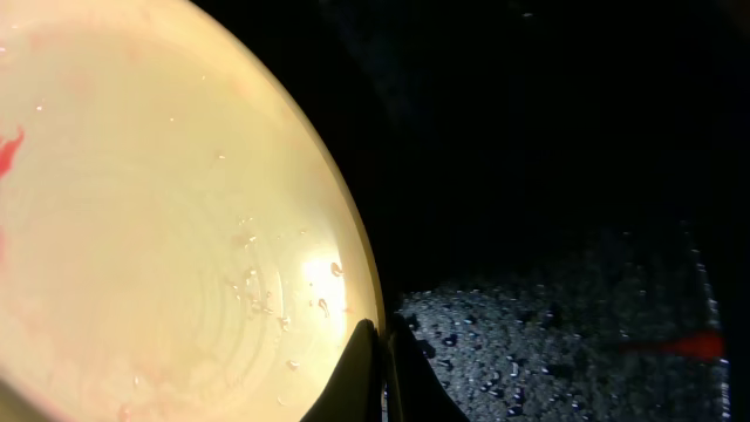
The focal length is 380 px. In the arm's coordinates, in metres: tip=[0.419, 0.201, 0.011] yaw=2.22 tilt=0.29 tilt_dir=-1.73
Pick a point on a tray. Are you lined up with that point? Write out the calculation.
Tray: at (564, 176)
Where the gripper would land: (383, 315)
Gap right in the picture: about 0.045 m
Gap up in the picture: about 0.043 m
Picture right, in the arm's axes = (cos(yaw), sin(yaw)) = (cos(2.22), sin(2.22)) = (-0.605, 0.797)
Picture up, in the arm's axes = (-sin(yaw), cos(yaw)) = (-0.797, -0.605)
Move = gap right * picture right + gap up * picture up = 0.045 * (-0.605, 0.797) + 0.043 * (-0.797, -0.605) = (-0.061, 0.010) m
New position = tip + move = (0.419, 0.201) + (-0.061, 0.010) = (0.358, 0.211) m
Length of the move = sqrt((-0.061)^2 + 0.010^2) = 0.062 m
Lined up (within 0.02 m)? 0.062 >= 0.02, so no
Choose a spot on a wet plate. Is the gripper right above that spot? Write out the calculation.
Wet plate: at (152, 211)
Where the gripper would land: (383, 315)
Gap right in the picture: about -0.083 m
Gap up in the picture: about 0.025 m
Picture right, in the arm's axes = (cos(yaw), sin(yaw)) = (cos(2.22), sin(2.22)) = (-0.605, 0.797)
Picture up, in the arm's axes = (-sin(yaw), cos(yaw)) = (-0.797, -0.605)
Move = gap right * picture right + gap up * picture up = -0.083 * (-0.605, 0.797) + 0.025 * (-0.797, -0.605) = (0.030, -0.081) m
New position = tip + move = (0.419, 0.201) + (0.030, -0.081) = (0.449, 0.120) m
Length of the move = sqrt(0.030^2 + (-0.081)^2) = 0.086 m
Lined up (within 0.02 m)? 0.086 >= 0.02, so no
